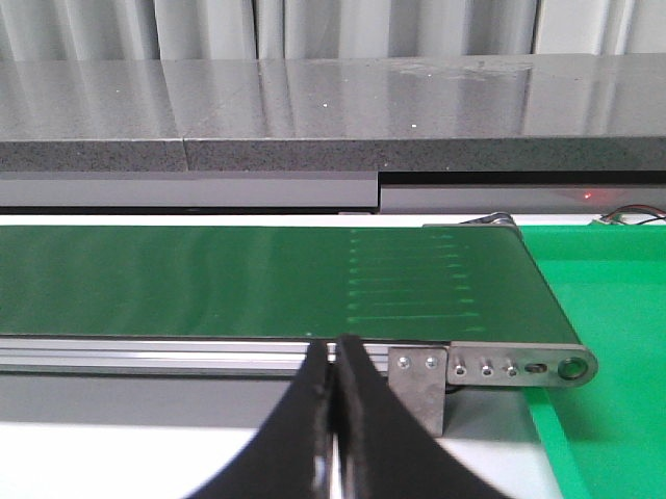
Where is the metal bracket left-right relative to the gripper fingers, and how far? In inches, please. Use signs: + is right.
1.8
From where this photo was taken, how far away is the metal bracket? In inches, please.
11.7
